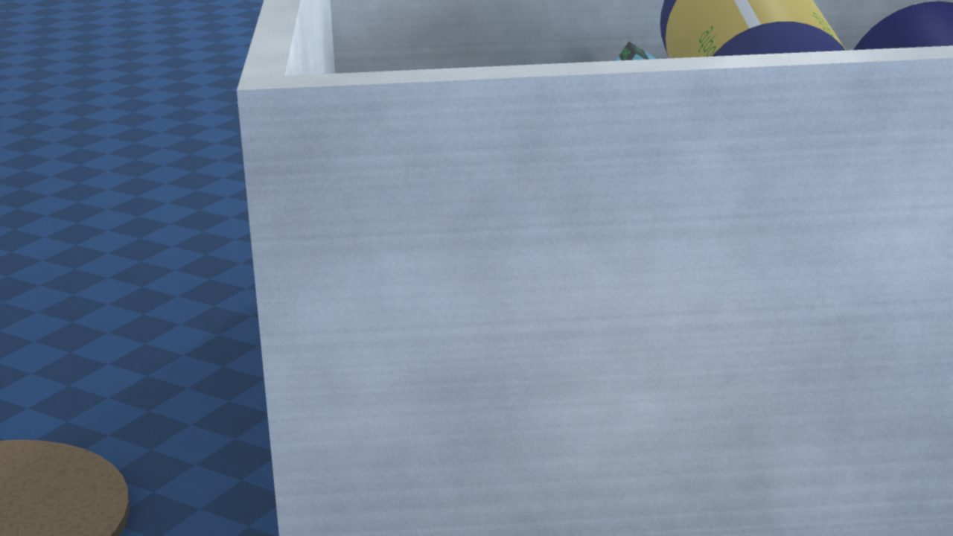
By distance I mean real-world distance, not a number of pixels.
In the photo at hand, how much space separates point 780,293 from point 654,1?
28.9 cm

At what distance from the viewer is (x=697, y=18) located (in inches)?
21.64

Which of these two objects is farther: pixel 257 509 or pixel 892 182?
pixel 257 509

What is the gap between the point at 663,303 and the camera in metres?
0.417

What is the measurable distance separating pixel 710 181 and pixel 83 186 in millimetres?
504

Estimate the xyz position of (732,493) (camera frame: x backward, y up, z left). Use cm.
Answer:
(-44.2, -6.5, -7.4)

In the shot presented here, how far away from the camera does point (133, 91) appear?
0.992 m

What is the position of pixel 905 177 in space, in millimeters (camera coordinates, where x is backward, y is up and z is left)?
(-407, 24, -113)

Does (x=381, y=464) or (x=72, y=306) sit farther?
(x=72, y=306)

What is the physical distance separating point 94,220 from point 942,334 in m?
0.481

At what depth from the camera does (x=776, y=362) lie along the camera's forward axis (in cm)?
42.6

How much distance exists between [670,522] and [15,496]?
0.756ft

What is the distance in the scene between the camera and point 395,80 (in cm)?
39.2

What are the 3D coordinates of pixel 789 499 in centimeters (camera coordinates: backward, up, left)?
(-44.4, -6.7, -9.0)

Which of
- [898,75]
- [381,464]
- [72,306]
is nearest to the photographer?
[898,75]

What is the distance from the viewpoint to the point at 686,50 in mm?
547

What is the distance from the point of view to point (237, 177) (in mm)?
834

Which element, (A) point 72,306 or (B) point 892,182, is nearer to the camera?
(B) point 892,182

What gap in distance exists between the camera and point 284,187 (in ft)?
1.307

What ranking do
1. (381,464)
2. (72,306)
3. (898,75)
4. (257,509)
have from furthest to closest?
(72,306) > (257,509) > (381,464) > (898,75)

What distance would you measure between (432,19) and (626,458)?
29.7 cm

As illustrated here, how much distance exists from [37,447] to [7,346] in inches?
3.99

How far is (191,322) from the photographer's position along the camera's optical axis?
2.180 feet
